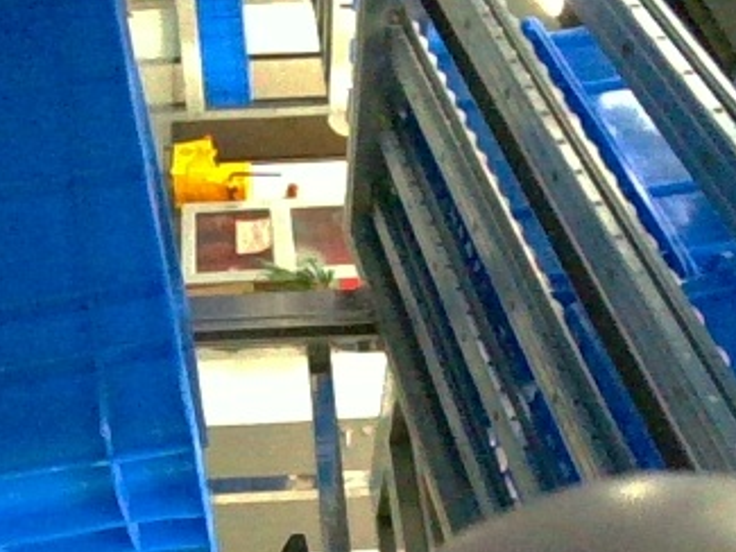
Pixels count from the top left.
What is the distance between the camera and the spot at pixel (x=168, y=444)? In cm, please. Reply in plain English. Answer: From where the picture was taken, the spot at pixel (x=168, y=444) is about 29.7 centimeters away.
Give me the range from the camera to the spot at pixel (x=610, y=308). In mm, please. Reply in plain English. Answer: The spot at pixel (x=610, y=308) lies at roughly 702 millimeters from the camera.
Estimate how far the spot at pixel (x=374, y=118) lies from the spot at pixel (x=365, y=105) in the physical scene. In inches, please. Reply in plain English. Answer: From the spot at pixel (x=365, y=105) to the spot at pixel (x=374, y=118) it is 1.2 inches.
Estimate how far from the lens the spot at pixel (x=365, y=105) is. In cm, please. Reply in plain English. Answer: The z-distance from the camera to the spot at pixel (x=365, y=105) is 117.2 centimeters.
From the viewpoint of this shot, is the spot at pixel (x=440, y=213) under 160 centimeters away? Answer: yep
